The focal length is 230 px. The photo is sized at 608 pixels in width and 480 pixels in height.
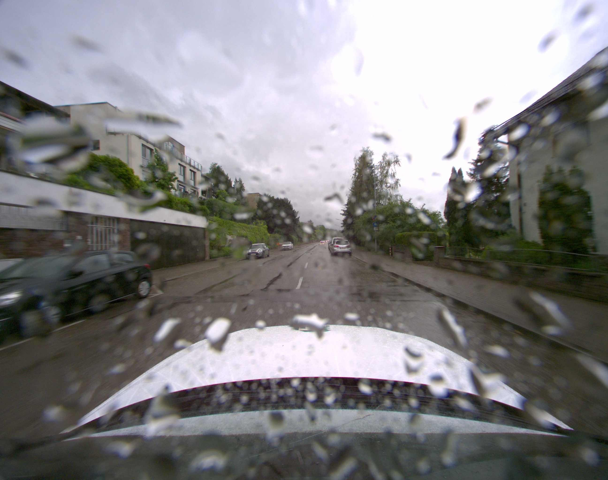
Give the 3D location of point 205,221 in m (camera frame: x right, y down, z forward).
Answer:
(-8.62, -1.42, 19.13)

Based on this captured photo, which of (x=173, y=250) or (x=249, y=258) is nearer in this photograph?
(x=173, y=250)

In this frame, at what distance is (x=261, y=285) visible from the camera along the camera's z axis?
25.9 ft

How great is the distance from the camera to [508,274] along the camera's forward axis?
6.94 metres

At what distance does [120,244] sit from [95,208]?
198 centimetres

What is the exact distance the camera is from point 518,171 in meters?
11.0

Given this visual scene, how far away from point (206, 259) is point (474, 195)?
20.9 metres

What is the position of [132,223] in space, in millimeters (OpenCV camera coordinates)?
(-9061, -767, 11723)

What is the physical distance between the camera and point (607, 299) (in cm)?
460

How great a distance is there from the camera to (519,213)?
36.0 feet

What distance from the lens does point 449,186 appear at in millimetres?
16076

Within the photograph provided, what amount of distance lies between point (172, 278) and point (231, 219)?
783 inches

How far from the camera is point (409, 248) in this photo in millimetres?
14506

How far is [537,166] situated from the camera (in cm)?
1014

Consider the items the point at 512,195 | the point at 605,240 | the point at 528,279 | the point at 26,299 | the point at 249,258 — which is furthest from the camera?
the point at 249,258

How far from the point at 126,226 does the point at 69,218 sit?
2509mm

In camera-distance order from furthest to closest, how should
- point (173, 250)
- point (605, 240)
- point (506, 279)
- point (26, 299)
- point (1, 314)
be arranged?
point (173, 250), point (605, 240), point (506, 279), point (1, 314), point (26, 299)

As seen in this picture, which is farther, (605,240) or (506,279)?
(605,240)

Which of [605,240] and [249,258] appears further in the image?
[249,258]

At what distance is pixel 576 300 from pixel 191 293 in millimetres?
9362

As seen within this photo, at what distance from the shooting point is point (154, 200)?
14.2m

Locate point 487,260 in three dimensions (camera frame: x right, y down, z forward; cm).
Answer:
(614, 72, 780)

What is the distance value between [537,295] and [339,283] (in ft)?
16.4
